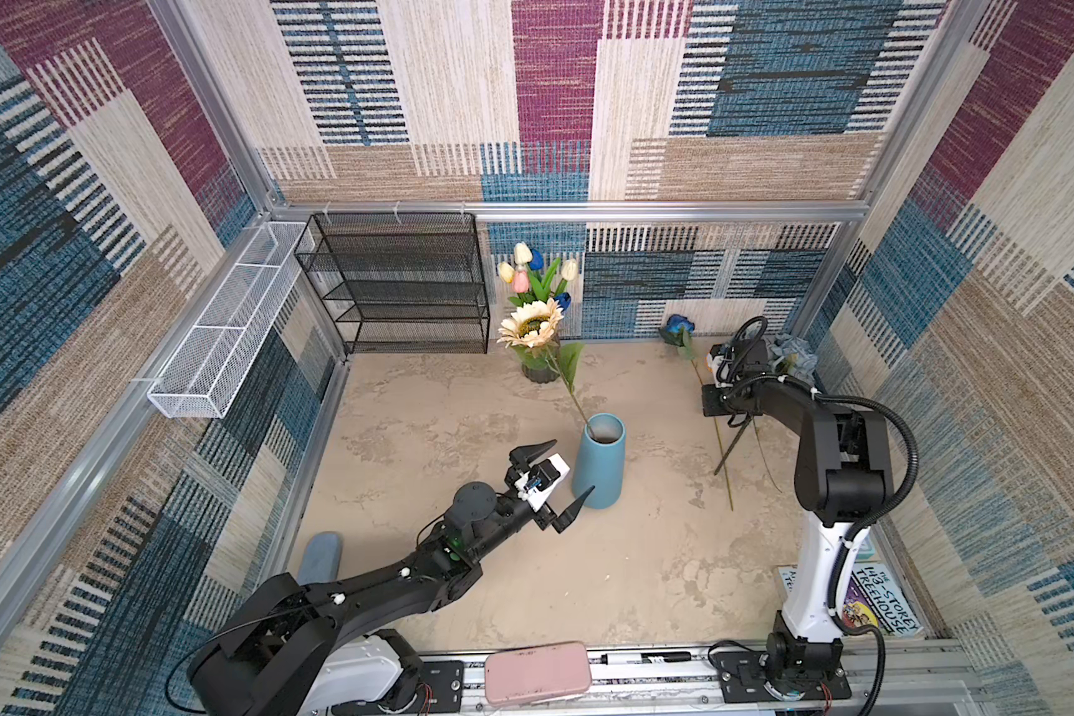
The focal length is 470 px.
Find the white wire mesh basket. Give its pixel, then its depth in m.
(242, 310), 1.018 m
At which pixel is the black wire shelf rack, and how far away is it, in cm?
(388, 282), 113.0 cm
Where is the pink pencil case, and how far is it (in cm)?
(514, 676), 73.7 cm
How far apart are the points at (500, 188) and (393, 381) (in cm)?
52.6
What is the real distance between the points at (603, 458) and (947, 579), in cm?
62.7
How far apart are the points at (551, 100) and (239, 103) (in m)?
0.538
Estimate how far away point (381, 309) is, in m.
1.177
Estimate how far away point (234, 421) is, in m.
0.849
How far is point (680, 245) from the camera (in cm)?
108.3
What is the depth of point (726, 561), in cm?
88.0
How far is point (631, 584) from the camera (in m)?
0.854
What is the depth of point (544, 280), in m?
0.954
